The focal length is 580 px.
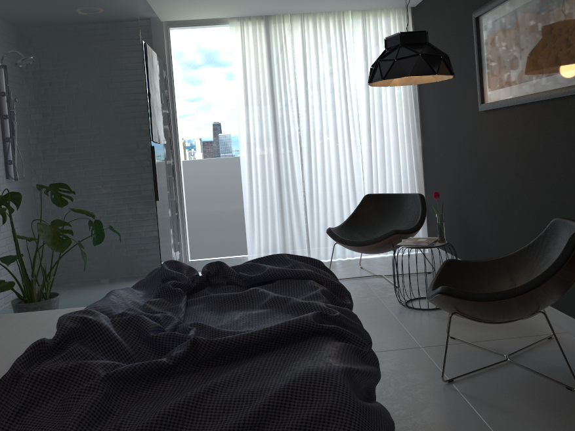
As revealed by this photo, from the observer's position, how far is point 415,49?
3.73m

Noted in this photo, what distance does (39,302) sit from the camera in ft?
12.8

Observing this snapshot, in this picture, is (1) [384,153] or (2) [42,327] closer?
(2) [42,327]

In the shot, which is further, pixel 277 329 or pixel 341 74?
pixel 341 74

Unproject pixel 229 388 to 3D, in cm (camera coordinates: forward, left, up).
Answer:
(170, 17, -49)

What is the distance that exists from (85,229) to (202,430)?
3.34 meters

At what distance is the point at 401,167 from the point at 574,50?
3.00 m

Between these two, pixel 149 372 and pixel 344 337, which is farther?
pixel 344 337

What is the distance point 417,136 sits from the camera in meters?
5.83

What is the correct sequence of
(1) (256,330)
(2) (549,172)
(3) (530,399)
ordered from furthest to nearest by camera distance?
1. (2) (549,172)
2. (3) (530,399)
3. (1) (256,330)

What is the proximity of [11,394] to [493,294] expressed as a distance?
196 cm

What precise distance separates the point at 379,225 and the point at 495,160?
1434mm

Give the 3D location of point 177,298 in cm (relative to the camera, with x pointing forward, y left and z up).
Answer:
(259, 48, -36)

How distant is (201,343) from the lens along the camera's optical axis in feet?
6.09

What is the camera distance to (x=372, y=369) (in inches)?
75.6

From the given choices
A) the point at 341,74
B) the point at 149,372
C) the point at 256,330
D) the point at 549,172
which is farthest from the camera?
the point at 341,74

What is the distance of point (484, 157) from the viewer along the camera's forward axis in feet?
14.0

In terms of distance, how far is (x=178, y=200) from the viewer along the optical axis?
5.83m

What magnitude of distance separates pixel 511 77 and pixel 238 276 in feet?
7.42

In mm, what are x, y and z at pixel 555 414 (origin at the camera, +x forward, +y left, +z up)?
(2411, -1095, -812)

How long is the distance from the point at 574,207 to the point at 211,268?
197 cm

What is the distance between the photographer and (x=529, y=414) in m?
2.44

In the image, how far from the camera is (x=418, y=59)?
144 inches
